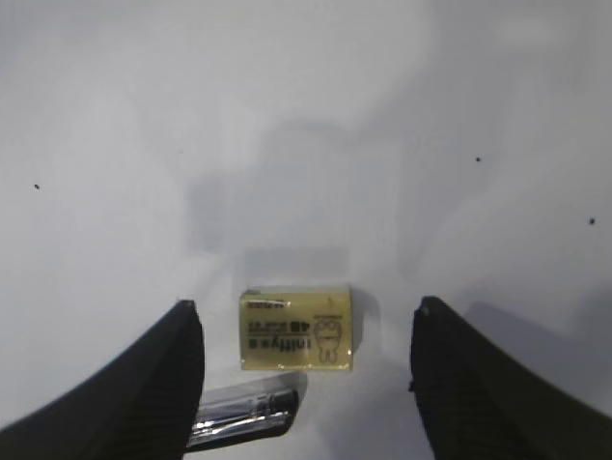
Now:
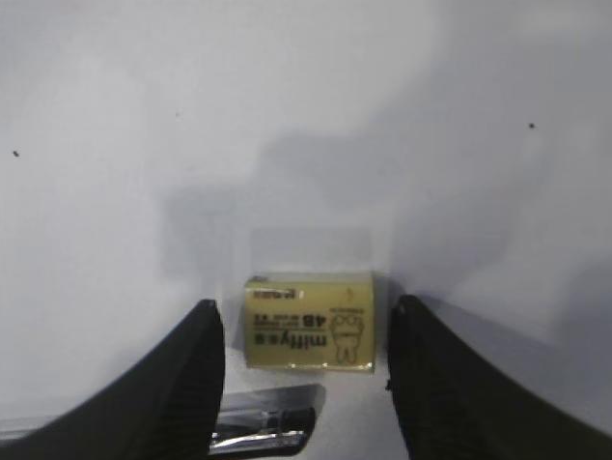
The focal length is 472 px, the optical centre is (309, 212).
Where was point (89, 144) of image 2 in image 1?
[102, 178]
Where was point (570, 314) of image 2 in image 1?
[514, 316]
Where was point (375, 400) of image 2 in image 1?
[354, 395]
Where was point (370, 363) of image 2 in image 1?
[347, 363]
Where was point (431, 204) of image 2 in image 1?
[396, 225]
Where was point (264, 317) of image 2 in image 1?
[257, 324]
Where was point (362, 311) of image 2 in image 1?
[341, 317]
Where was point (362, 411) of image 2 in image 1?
[343, 405]
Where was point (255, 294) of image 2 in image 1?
[249, 305]
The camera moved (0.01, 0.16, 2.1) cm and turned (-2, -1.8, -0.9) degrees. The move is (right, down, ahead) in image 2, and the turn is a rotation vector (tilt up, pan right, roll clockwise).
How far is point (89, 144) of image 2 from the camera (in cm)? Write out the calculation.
In image 1: (102, 178)
Lens distortion: small
Corrected for the turn = (102, 178) rotated by (2, 1.8, 0.9) degrees = (119, 159)
Disparity in x = 119 − 89 = 30 px
Pixels from centre = 119 − 309 = -190 px
Depth = (focal length × move right − pixels from centre × move ahead) / disparity = (472 × 0.01 − (-190) × 2.1) / 30 = (4.72 − (-399)) / 30 = 403.72 / 30 = 13.5 cm
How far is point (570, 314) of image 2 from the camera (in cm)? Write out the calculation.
In image 1: (514, 316)
Lens distortion: small
Corrected for the turn = (514, 316) rotated by (2, 1.8, 0.9) degrees = (529, 304)
Disparity in x = 529 − 570 = -41 px
Pixels from centre = 529 − 309 = 220 px
Depth = (focal length × move right − pixels from centre × move ahead) / disparity = (472 × 0.01 − 220 × 2.1) / (-41) = (4.72 − 462) / (-41) = -457.28 / (-41) = 11.2 cm
